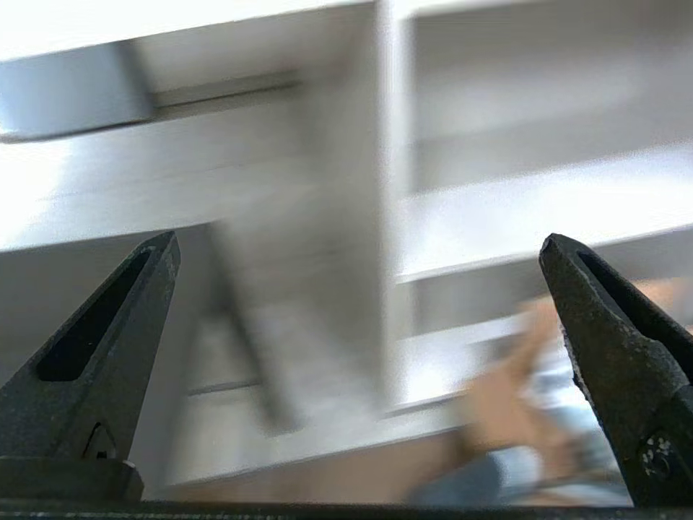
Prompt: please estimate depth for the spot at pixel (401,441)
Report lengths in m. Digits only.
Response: 0.893

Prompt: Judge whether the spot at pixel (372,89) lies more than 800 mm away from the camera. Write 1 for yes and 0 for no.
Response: 0

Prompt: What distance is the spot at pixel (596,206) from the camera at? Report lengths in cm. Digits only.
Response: 66.9

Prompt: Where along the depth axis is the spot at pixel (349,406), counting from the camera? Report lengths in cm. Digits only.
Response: 95.6

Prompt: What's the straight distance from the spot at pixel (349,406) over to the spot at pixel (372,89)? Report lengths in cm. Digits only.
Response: 67.3

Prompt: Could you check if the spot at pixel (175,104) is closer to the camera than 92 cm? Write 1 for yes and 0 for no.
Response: 0

